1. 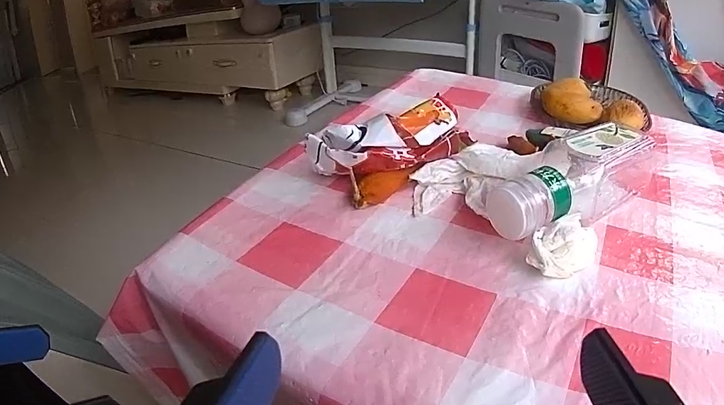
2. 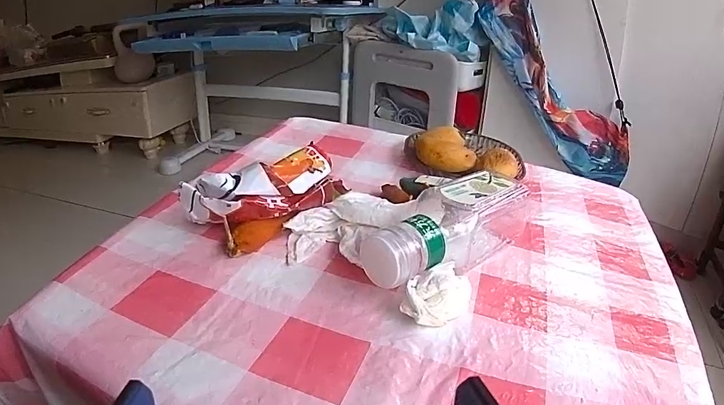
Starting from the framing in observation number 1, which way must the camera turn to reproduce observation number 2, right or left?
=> right
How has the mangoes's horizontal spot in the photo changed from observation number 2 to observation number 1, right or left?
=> right
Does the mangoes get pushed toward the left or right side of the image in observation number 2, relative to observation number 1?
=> left
